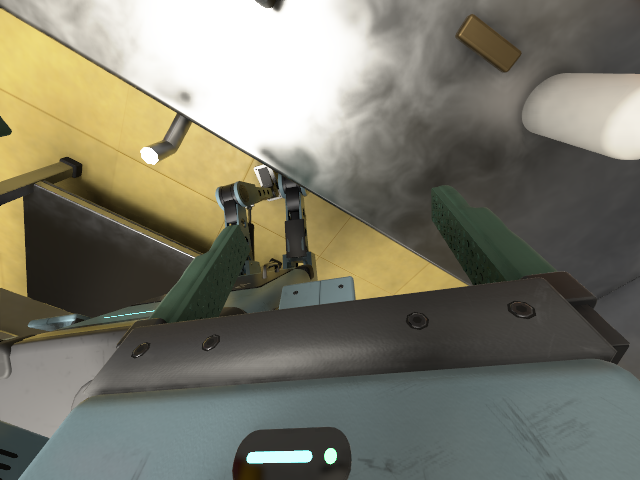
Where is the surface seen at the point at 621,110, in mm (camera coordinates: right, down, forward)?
(263, -113, 225)

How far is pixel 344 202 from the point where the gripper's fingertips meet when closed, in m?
0.284

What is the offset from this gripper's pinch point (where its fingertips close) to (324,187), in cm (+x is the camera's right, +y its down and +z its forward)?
(0.0, -7.4, 26.4)

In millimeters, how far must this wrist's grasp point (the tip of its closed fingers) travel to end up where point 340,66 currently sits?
273

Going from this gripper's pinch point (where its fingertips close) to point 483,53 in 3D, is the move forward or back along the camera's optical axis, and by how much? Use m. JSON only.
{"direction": "forward", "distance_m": 0.151}

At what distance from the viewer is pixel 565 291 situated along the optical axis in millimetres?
67

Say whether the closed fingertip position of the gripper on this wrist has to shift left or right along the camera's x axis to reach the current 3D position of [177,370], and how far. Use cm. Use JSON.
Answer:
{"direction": "left", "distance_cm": 4.1}

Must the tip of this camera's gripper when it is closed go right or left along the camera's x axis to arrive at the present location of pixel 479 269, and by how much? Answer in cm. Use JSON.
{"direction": "right", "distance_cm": 5.0}

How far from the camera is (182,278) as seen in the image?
0.119 metres

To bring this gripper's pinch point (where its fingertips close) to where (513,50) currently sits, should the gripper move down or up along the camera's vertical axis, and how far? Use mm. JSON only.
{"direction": "up", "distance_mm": 209}

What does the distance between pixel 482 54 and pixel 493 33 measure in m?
0.020

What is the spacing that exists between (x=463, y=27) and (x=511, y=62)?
0.239 ft

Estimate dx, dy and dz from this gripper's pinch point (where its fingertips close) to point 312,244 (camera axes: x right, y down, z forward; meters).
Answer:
(-0.053, 0.038, 1.419)

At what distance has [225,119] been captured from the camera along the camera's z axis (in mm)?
367

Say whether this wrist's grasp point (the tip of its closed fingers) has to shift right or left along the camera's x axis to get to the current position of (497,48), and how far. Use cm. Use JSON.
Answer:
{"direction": "right", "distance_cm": 19.9}

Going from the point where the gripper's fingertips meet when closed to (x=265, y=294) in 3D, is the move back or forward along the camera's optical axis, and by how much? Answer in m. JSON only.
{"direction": "forward", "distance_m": 0.251}

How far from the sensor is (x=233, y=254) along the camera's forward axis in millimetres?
143

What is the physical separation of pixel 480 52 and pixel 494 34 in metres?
0.019

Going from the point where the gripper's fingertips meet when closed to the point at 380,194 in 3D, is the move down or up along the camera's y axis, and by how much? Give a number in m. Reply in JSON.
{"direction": "up", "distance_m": 0.063}

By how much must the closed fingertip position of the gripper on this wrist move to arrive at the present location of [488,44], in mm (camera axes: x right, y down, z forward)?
(187, -215, 146)
